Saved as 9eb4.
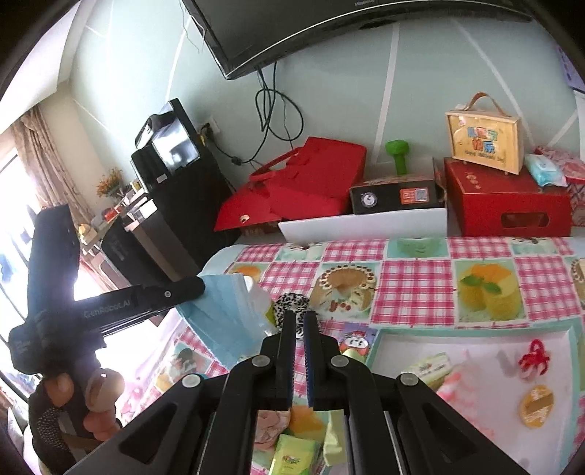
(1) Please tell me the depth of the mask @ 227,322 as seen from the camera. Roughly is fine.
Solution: 171 millimetres
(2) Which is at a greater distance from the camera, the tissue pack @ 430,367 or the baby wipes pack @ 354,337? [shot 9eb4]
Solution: the baby wipes pack
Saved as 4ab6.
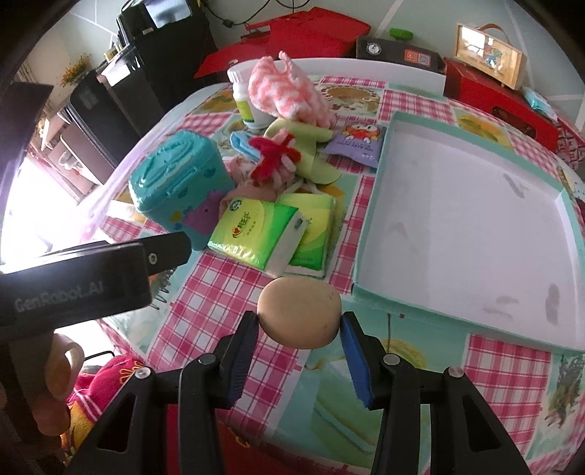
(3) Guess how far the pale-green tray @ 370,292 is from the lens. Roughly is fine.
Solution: 127 millimetres
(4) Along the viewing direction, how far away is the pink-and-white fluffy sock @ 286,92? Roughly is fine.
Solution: 170 millimetres
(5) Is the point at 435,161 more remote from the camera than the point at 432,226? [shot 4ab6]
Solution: yes
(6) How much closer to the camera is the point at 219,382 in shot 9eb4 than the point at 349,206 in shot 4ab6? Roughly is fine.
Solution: 117 millimetres
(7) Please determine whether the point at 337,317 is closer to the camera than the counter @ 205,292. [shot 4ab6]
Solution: yes
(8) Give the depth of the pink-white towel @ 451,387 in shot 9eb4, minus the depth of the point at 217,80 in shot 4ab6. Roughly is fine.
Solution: -430 millimetres
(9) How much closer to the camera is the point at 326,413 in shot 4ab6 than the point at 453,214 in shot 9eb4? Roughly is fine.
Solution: 336 millimetres
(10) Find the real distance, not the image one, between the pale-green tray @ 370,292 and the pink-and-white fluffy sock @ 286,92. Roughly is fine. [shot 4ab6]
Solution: 190 millimetres
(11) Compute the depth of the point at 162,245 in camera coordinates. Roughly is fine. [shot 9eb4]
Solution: 880 millimetres
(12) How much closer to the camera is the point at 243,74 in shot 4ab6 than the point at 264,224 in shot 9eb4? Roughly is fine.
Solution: 555 millimetres
